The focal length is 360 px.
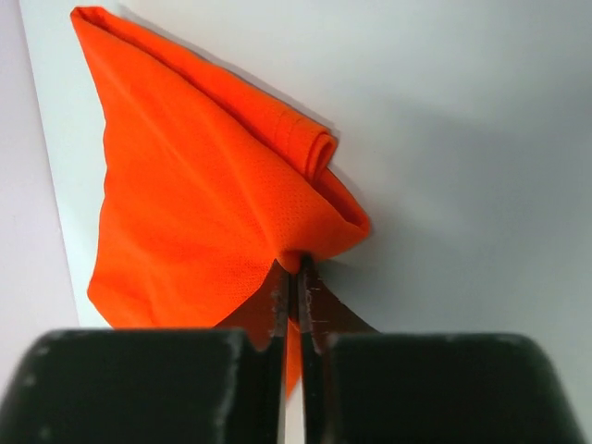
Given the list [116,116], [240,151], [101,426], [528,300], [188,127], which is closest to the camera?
[101,426]

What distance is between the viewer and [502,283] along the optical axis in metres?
0.097

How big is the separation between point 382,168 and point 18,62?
46.4 centimetres

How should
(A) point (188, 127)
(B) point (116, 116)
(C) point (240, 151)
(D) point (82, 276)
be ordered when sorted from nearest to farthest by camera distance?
1. (C) point (240, 151)
2. (A) point (188, 127)
3. (B) point (116, 116)
4. (D) point (82, 276)

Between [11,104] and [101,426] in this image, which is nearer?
[101,426]

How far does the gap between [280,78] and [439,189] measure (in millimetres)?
71

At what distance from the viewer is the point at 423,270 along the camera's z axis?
113 millimetres

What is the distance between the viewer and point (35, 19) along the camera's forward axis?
34.0 cm

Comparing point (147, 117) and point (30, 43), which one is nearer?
point (147, 117)

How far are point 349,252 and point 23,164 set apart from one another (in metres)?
0.489

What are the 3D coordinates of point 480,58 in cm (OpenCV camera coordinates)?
(4.4, -4.0, 8.7)

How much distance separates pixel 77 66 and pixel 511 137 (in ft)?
1.109

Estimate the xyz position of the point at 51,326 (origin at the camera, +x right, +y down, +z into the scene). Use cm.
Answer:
(-41.4, 16.9, 59.7)

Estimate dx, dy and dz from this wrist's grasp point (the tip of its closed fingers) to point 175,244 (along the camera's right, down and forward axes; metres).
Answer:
(-0.063, -0.007, 0.039)

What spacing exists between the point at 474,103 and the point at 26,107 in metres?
0.502

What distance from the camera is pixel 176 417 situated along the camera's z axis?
30mm

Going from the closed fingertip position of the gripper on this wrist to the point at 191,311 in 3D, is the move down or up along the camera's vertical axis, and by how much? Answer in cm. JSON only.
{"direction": "down", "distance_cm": 2.6}

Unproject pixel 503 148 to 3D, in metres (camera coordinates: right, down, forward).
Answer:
(0.050, -0.019, 0.088)

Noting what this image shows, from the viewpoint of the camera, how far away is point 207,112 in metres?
0.145

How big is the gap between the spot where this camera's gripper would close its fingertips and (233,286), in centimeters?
3.2

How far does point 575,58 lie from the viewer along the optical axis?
75 millimetres

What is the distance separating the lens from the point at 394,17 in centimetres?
9.9

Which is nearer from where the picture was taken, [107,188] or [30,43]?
[107,188]

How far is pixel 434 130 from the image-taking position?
0.099 meters

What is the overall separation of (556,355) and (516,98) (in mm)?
66

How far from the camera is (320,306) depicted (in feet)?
0.313

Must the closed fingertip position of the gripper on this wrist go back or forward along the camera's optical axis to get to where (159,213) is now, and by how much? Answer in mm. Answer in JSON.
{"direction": "forward", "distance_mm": 47}
